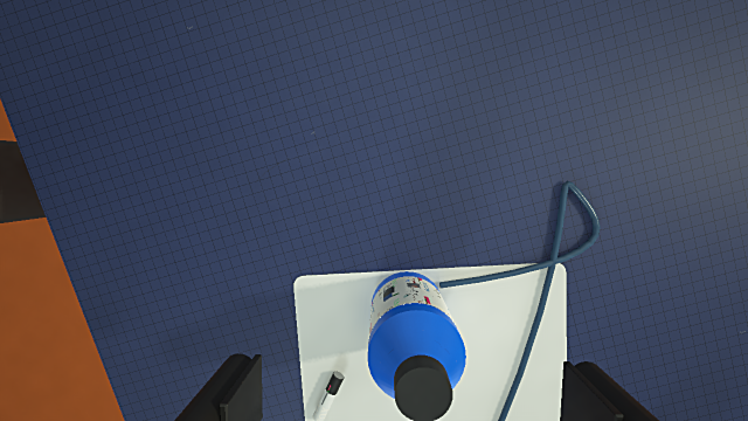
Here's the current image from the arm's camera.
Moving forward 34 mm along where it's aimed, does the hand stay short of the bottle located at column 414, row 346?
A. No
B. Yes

B. Yes

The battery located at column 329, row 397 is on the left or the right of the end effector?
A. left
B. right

A. left

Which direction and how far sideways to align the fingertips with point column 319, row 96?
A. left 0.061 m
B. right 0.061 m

A. left 0.061 m

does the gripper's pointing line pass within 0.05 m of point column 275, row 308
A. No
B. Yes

A. No

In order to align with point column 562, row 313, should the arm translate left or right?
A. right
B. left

A. right

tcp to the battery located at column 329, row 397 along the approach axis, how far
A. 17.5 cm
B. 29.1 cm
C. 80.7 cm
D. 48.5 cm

A. 17.5 cm

